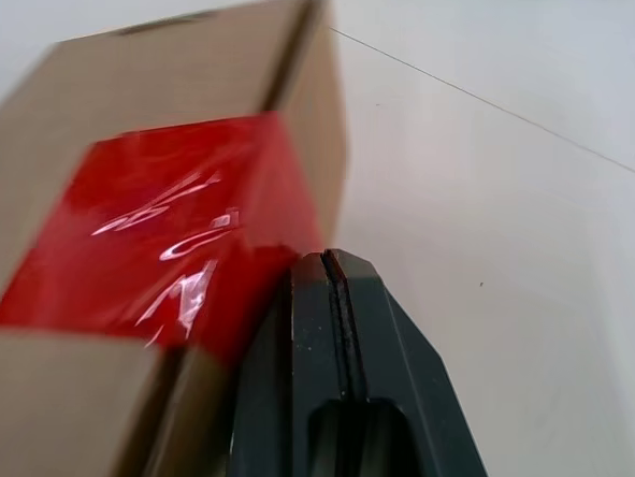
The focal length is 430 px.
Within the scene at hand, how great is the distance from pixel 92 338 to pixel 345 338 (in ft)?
0.135

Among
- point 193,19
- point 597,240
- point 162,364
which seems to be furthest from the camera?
point 597,240

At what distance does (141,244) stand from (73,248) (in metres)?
0.017

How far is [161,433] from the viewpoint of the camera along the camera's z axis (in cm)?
6.2

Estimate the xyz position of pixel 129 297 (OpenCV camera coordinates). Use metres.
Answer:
(-0.032, 0.010, 0.070)

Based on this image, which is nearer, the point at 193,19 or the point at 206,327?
the point at 206,327

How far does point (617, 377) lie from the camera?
14.5cm

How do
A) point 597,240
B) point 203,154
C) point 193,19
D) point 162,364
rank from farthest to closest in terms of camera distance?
point 597,240
point 193,19
point 203,154
point 162,364

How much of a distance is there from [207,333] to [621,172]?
0.685 ft

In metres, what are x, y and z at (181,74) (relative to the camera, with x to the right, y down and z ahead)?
(-0.036, -0.043, 0.109)

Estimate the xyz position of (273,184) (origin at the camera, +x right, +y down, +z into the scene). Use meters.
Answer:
(-0.009, -0.012, 0.089)

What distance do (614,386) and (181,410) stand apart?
146 millimetres

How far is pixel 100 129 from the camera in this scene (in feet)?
0.335

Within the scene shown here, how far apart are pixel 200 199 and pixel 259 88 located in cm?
3.2

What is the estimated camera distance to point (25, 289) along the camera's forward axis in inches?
3.14

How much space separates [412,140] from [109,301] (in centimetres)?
16.7

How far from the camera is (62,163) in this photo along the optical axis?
9.9cm

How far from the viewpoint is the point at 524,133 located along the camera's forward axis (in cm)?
21.0

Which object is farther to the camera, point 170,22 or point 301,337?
point 170,22

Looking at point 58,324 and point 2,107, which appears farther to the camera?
point 2,107

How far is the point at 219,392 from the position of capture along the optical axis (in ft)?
0.228

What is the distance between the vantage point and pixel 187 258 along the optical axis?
7.2cm

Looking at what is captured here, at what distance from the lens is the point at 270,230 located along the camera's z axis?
0.283ft
